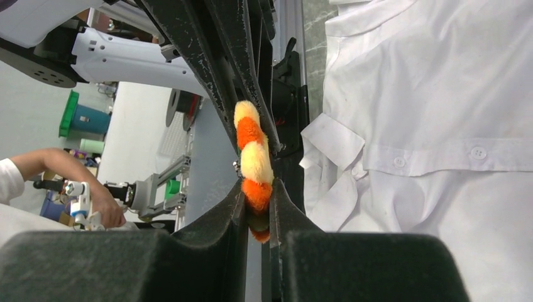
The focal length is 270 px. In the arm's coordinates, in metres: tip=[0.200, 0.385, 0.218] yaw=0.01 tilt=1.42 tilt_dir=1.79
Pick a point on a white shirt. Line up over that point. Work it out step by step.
White shirt: at (417, 163)
Spot straight below the gripper: (424, 222)
Error right in the picture ≈ 0.003 m
Error up in the picture ≈ 0.061 m
Picture right, in the arm's axes = (cos(yaw), sin(yaw)) = (cos(0.01), sin(0.01)) = (1.000, 0.010)
Picture up, in the arm's axes = (-sin(yaw), cos(yaw)) = (-0.010, 1.000)
Move = error right × picture right + error up × picture up = 0.003 × (1.000, 0.010) + 0.061 × (-0.010, 1.000) = (0.002, 0.061) m
New position = tip + move = (0.200, 0.385) + (0.002, 0.061) = (0.202, 0.446) m
Distance to move = √(0.002² + 0.061²) = 0.061 m
Lined up before the move (within 0.02 m)? 0.061 ≥ 0.02, so no
